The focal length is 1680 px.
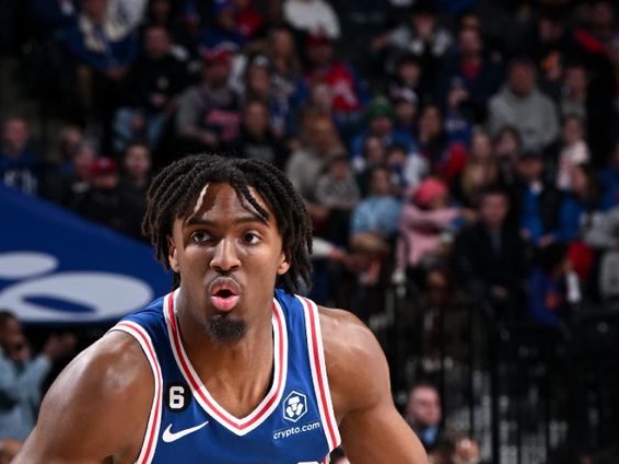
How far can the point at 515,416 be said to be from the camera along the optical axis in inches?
406

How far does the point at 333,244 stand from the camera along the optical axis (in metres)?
11.7

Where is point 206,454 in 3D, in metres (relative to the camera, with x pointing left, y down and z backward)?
(0.24, 0.52, -3.89)

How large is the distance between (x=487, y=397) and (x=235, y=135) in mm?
3259

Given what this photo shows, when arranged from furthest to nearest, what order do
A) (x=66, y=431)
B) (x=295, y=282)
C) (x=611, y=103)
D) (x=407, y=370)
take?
(x=611, y=103), (x=407, y=370), (x=295, y=282), (x=66, y=431)

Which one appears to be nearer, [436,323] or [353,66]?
[436,323]

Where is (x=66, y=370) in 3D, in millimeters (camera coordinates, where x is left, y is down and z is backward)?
(549, 312, -3787)

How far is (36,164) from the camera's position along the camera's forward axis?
1163 centimetres

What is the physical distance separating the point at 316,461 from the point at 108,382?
62cm

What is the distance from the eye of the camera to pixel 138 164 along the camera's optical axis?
1140cm

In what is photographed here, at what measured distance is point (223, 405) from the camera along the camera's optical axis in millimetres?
3969

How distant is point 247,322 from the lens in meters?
3.89

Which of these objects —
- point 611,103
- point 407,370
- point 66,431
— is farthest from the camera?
point 611,103

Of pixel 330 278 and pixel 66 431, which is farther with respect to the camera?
pixel 330 278

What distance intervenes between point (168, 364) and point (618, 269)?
8.62m

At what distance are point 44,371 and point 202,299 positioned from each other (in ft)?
20.0

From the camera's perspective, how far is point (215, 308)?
384cm

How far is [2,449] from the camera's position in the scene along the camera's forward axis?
8.63 metres

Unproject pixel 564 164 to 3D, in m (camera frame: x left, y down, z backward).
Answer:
(-2.04, -0.54, -13.40)

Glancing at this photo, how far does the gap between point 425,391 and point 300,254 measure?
5.42 m

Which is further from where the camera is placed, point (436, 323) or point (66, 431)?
point (436, 323)

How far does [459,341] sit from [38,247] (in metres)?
2.66

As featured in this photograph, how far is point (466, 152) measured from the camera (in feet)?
43.2
